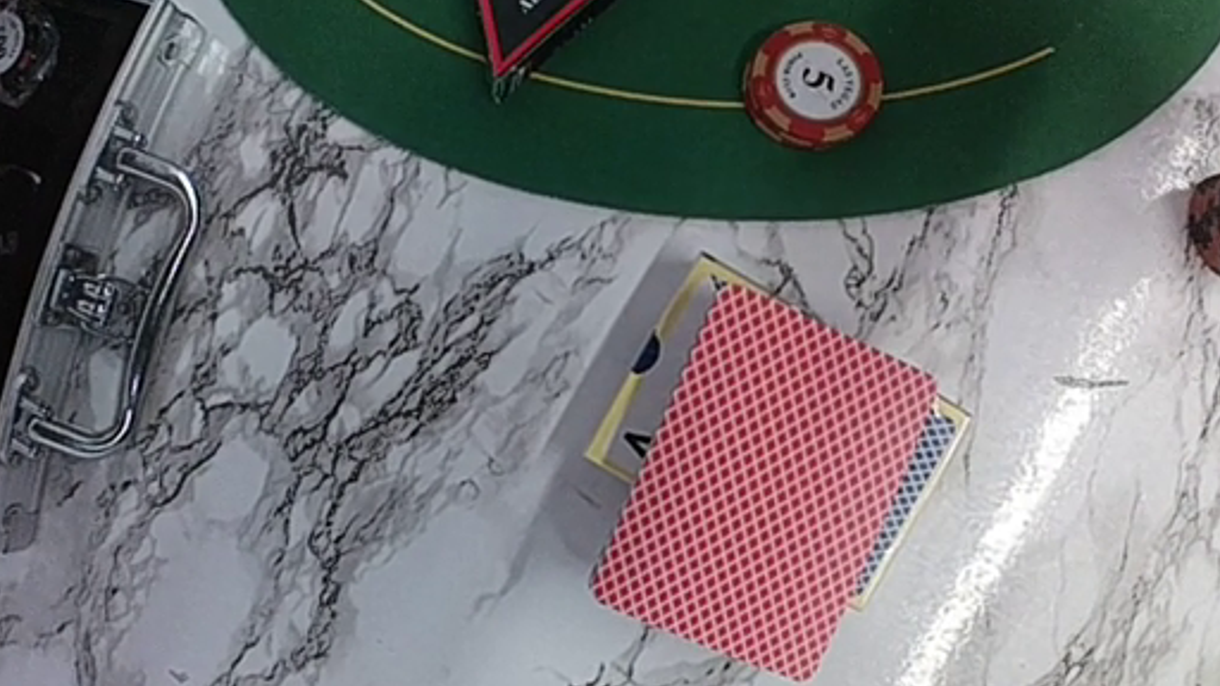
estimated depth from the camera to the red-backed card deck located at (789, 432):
203 millimeters
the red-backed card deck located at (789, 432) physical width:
62 millimeters
